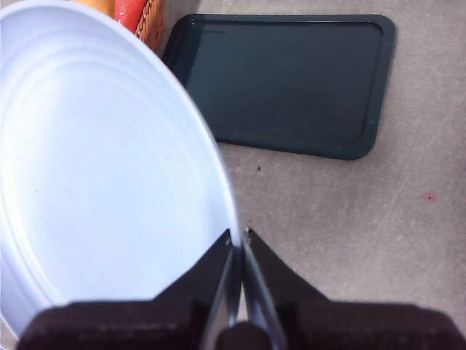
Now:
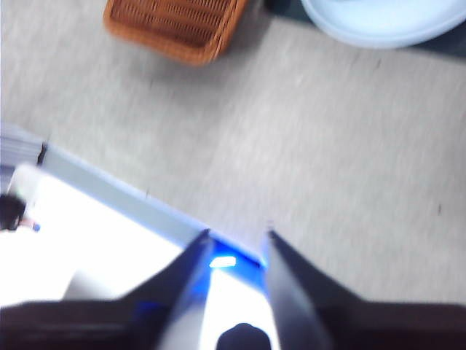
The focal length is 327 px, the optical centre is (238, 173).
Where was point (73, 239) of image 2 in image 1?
out of view
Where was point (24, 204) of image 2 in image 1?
out of view
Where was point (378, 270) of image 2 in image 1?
out of view
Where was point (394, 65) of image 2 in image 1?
[274, 170]
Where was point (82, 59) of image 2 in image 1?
out of view
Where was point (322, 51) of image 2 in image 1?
hidden
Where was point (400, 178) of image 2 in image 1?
hidden
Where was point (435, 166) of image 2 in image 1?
[333, 274]
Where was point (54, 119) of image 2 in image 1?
out of view
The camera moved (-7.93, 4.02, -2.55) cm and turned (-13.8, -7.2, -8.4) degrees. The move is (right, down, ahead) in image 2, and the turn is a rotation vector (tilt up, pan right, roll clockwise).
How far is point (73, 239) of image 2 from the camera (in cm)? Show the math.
Same point in image 1: out of view, so can't triangulate
Depth by eye ~ 49.0 cm
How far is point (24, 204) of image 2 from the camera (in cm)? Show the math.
Same point in image 1: out of view, so can't triangulate
Depth by eye ~ 52.5 cm
